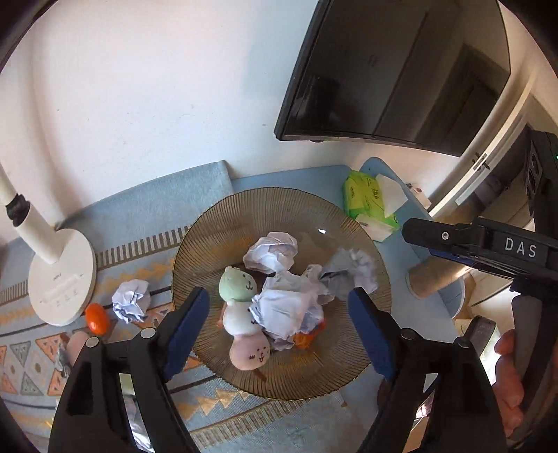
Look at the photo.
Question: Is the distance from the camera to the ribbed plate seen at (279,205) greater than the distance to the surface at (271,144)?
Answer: No

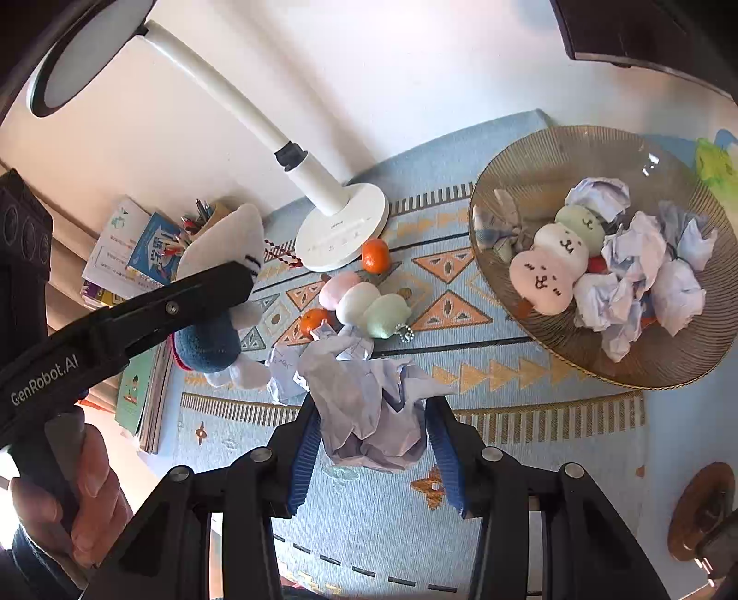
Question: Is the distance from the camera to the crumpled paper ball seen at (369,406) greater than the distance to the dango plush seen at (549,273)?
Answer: No

